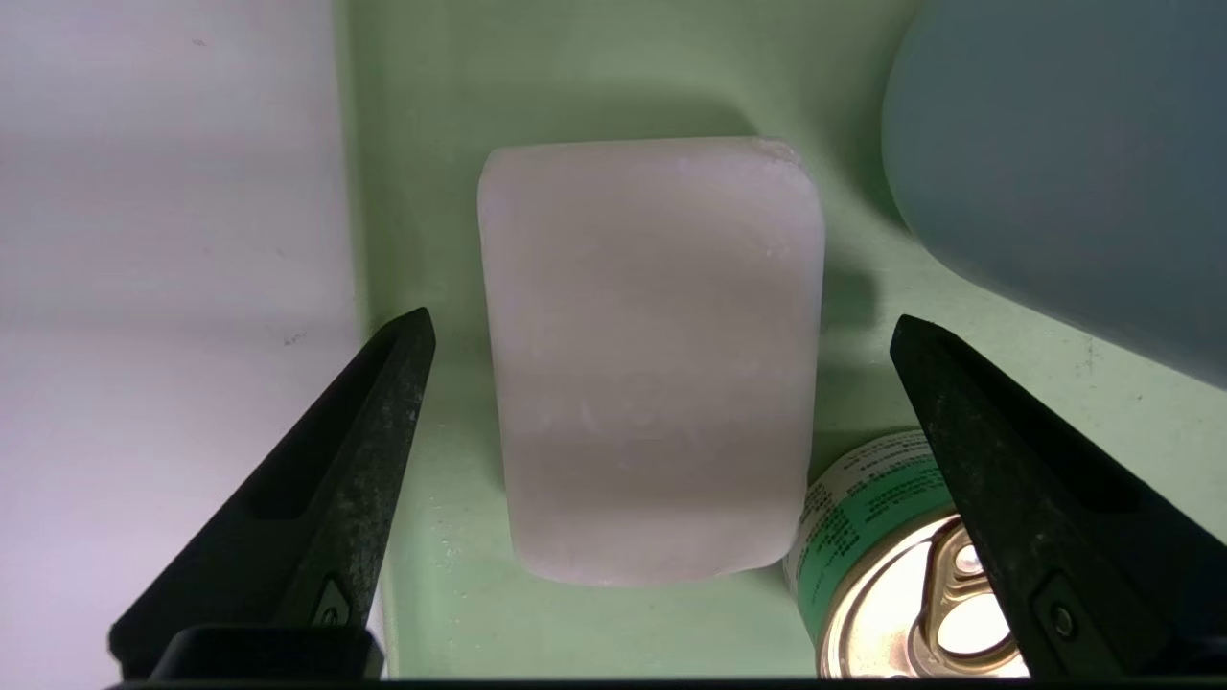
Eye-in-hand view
Prompt: Where the can located at column 888, row 583 is the reference, is the white soap bar located at column 654, row 236 right or left of it in the photo?
a) left
b) right
Response: a

Prompt: Is the width of the white soap bar located at column 654, row 236 smaller than 3cm?
a) Yes
b) No
Response: b

Prompt: The white soap bar located at column 654, row 236 doesn't move. Which direction in the frame, up or down, does the can located at column 888, row 583 have to travel to reach it?
a) up
b) down
Response: a

